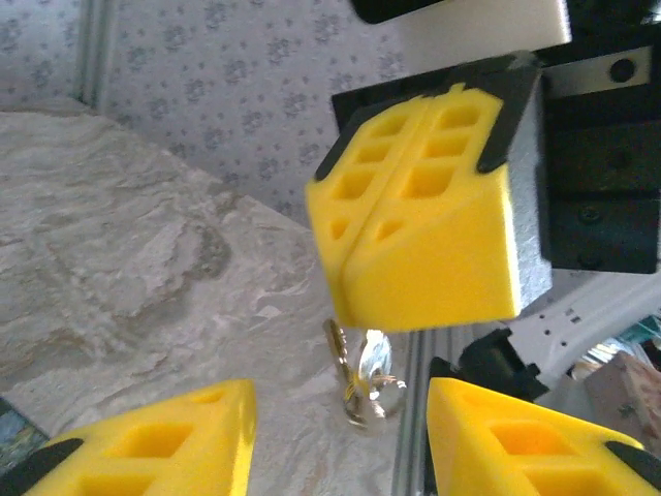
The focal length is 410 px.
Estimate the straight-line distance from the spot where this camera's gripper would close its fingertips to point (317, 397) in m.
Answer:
0.393

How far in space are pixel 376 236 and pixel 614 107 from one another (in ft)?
0.282

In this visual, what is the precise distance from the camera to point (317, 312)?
569 millimetres

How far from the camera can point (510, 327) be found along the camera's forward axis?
0.439 m

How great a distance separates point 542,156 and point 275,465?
37.8 cm

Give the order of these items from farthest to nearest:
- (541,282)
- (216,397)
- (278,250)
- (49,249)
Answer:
1. (278,250)
2. (49,249)
3. (541,282)
4. (216,397)

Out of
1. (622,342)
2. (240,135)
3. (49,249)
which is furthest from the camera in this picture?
(622,342)

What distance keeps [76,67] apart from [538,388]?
86.0cm

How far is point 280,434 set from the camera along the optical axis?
16.02 inches

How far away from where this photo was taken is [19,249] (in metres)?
0.433

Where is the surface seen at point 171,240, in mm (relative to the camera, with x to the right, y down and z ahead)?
(-221, -11, 547)

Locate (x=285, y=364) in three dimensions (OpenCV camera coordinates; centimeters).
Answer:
(-5.9, 13.6, 47.6)

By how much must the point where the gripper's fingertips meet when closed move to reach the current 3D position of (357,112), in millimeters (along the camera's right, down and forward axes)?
(5, -77, 30)

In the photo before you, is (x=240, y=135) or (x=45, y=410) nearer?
(x=45, y=410)

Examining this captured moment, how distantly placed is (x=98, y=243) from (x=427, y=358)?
468mm

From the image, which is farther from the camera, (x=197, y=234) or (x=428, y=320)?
(x=197, y=234)

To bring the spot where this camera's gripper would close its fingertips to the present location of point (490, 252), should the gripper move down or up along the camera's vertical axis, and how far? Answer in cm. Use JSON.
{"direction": "up", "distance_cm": 3.4}

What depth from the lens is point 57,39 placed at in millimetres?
646

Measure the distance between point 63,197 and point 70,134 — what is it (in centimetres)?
16.3

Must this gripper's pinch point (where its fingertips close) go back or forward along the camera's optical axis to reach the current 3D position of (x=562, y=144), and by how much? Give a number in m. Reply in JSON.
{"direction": "forward", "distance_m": 0.026}

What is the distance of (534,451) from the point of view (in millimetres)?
71

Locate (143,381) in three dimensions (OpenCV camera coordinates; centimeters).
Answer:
(-18.5, 12.8, 38.6)

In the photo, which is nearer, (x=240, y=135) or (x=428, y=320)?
(x=428, y=320)

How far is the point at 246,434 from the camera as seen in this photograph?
3.37 inches

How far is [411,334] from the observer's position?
0.626m

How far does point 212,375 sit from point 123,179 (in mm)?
348

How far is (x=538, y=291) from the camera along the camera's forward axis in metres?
0.101
